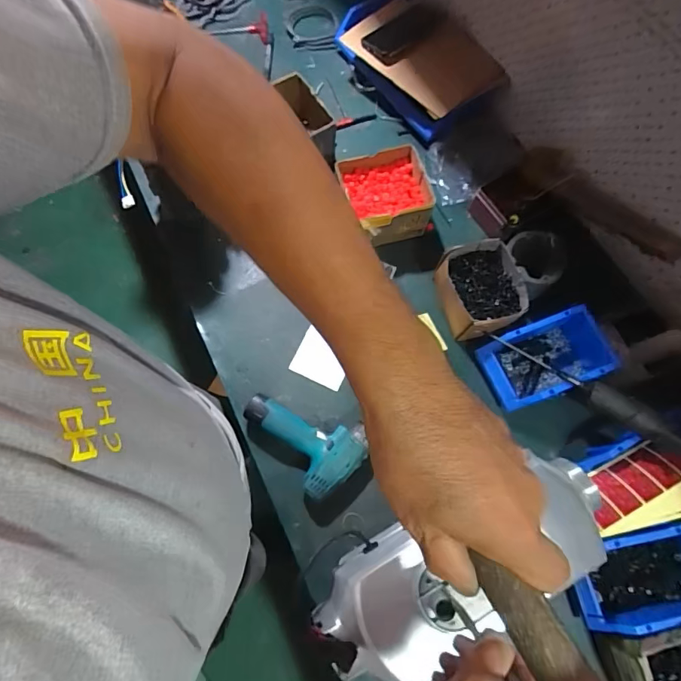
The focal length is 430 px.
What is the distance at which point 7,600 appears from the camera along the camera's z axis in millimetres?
151

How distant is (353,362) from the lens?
0.22 meters

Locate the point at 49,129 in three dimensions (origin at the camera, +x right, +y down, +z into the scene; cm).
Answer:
(-12.9, -9.3, 18.0)

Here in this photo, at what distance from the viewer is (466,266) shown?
0.77m

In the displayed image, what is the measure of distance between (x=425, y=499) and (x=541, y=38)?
2.838 ft

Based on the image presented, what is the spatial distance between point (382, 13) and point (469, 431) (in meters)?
0.99

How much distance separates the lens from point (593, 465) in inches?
27.22

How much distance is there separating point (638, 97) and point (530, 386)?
1.520ft

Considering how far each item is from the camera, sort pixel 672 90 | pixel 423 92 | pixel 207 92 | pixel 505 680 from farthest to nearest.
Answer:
pixel 423 92 > pixel 672 90 > pixel 505 680 > pixel 207 92

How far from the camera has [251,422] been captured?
2.251ft

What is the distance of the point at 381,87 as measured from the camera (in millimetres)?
917

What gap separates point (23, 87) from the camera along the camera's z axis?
6.57 inches

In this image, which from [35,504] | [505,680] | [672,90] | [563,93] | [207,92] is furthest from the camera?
[563,93]

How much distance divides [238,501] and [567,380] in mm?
555

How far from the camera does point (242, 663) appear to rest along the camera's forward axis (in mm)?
1261

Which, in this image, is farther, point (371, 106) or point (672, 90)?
point (371, 106)

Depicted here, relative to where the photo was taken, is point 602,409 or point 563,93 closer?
point 602,409

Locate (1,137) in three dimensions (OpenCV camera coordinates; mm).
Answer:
(-141, -84, 167)

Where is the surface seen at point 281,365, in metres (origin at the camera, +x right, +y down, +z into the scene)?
(-0.109, 0.045, 0.762)

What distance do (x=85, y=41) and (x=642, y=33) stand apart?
753mm

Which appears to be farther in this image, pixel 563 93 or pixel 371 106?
pixel 371 106

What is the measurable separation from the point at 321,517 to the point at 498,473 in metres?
0.52

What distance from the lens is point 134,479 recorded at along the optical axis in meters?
0.23
